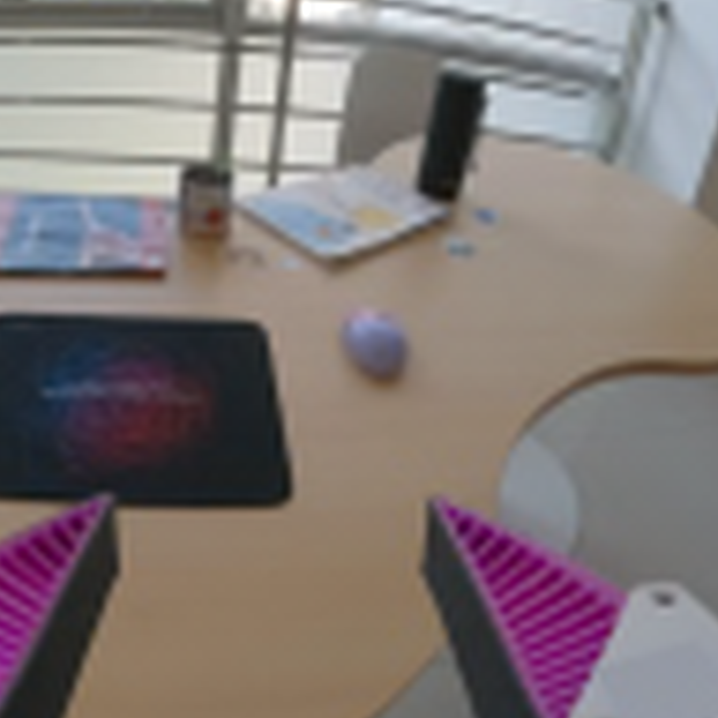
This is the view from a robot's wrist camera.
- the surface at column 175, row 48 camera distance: 189.0 cm
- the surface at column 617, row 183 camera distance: 133.2 cm
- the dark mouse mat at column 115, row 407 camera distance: 56.6 cm
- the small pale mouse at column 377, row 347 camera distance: 68.1 cm
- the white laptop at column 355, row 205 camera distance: 96.6 cm
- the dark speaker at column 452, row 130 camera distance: 100.0 cm
